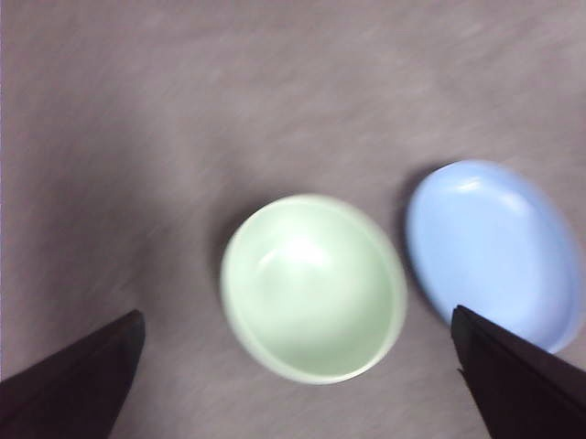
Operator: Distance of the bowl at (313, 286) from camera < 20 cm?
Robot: No.
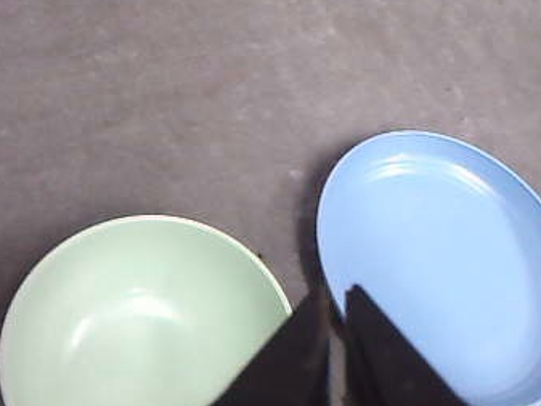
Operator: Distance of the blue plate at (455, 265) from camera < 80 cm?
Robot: Yes.
